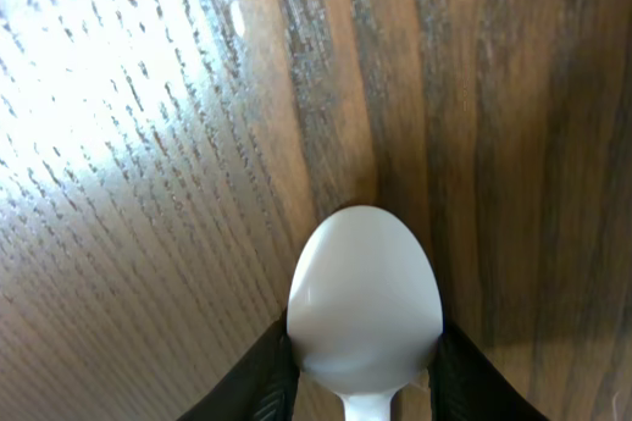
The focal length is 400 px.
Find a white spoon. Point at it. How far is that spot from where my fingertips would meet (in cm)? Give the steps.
Where the fingertips would meet: at (350, 342), depth ≈ 9.5 cm
White spoon: at (365, 309), depth ≈ 7.9 cm
Ahead = object depth − fingertip depth = 7.9 − 9.5 = -1.6 cm
Right of the fingertips ≈ 0.3 cm
Down from the fingertips ≈ -1.2 cm
Distance = √(ahead² + right² + down²) = √((-1.6)² + 0.3² + (-1.2)²) = 2.0 cm
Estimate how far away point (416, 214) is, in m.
0.079
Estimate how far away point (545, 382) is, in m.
0.106
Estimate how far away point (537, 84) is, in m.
0.066
